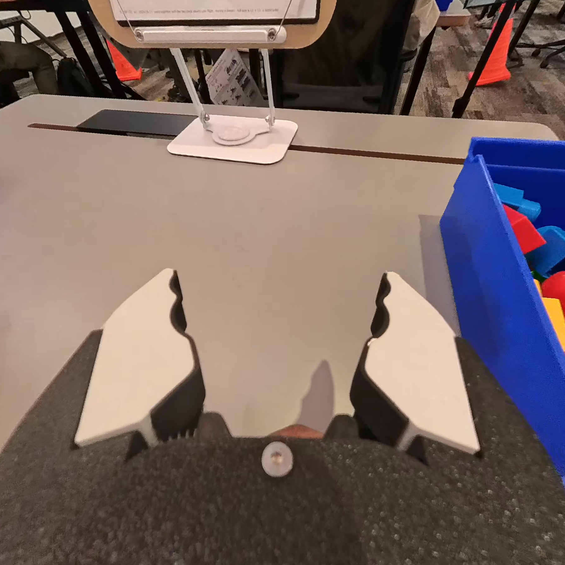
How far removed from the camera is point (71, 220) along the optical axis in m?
0.36

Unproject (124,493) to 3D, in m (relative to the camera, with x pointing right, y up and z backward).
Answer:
(-0.028, -0.037, -0.043)

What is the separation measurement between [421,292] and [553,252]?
105 millimetres

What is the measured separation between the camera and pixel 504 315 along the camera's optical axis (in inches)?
7.00

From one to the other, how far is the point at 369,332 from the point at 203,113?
516mm

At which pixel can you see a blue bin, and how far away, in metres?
(486, 261), 0.209 metres

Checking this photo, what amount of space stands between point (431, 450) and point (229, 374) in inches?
7.85

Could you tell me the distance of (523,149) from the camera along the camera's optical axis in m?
0.26

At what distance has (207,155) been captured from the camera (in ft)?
1.49

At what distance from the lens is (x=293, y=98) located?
1.08 metres

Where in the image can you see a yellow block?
(556,323)

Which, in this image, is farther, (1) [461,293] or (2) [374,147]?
(2) [374,147]

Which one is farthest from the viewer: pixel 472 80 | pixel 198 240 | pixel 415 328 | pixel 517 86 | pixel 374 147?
pixel 517 86

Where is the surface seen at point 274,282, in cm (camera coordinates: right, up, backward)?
(-0.9, -0.1, -28.9)

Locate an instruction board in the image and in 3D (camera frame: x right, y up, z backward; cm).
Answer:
(210, 13), at (-9.6, 35.5, -33.6)

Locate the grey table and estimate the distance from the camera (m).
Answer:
(239, 228), 0.345 m

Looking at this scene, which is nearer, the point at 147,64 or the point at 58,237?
the point at 58,237

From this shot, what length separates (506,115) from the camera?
7.023 ft

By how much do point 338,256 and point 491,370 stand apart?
0.18 meters

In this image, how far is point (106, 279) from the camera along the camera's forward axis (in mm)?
299

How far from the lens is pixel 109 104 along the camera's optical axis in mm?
625
